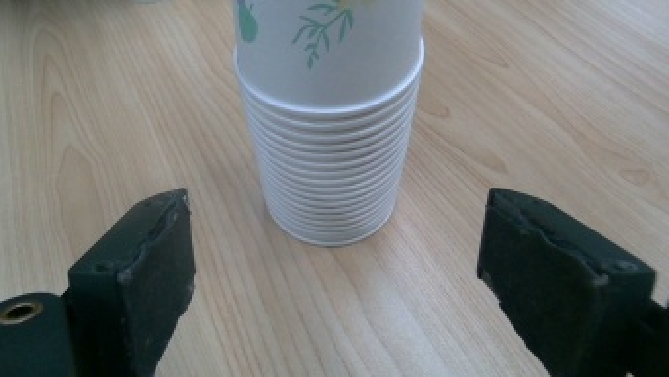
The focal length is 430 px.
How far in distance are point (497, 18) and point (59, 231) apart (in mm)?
334

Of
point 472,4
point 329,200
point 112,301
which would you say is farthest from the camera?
point 472,4

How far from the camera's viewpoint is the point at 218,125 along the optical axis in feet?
0.884

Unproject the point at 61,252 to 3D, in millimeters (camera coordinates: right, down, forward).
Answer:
(-147, 35, 217)

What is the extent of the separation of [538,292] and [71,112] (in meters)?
0.302

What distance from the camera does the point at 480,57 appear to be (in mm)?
306

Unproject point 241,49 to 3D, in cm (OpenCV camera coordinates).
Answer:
(-3.2, -4.7, 14.3)

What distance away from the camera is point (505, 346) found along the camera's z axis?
0.191 metres

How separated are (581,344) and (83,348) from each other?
0.265 feet

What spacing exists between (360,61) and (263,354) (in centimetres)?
13.3

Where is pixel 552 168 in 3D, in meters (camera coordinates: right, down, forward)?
(0.122, -0.011, 0.249)

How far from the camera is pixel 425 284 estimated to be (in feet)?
0.683

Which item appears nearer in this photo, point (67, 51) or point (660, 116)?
point (660, 116)

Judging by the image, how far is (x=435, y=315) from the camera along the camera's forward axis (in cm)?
19.9

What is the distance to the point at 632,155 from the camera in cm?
25.4

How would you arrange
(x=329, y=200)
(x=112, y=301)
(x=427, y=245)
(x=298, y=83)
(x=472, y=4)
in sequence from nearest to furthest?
(x=112, y=301)
(x=298, y=83)
(x=329, y=200)
(x=427, y=245)
(x=472, y=4)

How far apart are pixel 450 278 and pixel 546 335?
132 millimetres

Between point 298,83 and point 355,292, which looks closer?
point 298,83

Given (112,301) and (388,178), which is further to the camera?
(388,178)

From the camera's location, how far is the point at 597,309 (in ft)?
0.226

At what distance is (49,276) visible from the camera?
0.685ft

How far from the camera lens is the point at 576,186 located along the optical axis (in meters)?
0.241

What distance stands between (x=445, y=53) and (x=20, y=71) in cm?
31.6
